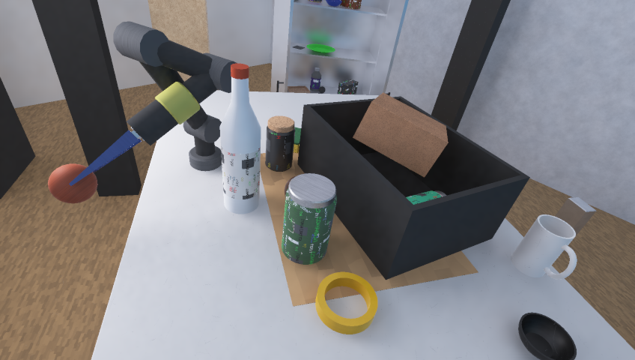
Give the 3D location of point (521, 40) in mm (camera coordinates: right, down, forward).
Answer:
(1437, -978, 2301)

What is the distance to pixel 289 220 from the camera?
557 millimetres

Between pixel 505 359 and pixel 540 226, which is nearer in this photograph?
pixel 505 359

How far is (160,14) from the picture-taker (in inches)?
67.42

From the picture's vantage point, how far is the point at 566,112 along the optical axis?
7.478 feet

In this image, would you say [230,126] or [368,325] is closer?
[368,325]

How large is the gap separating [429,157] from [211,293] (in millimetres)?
480

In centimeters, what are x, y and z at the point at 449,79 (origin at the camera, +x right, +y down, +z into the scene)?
(98.9, -74.8, 244.4)

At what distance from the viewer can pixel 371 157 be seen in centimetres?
95.1

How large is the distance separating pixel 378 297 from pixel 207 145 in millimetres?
512

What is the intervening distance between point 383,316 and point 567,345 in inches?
11.44

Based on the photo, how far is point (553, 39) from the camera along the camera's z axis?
2.183m

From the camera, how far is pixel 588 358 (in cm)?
52.7

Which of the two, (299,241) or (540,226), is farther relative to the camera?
(540,226)

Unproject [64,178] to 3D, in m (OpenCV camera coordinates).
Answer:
(-0.402, -0.002, 0.519)

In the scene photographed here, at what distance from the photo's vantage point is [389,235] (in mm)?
568

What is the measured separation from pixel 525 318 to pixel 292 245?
1.342 feet

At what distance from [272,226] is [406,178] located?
40.0cm

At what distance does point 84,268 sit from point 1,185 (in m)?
0.778

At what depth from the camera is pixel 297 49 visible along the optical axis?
1932 mm

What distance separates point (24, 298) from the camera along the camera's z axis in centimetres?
131.2
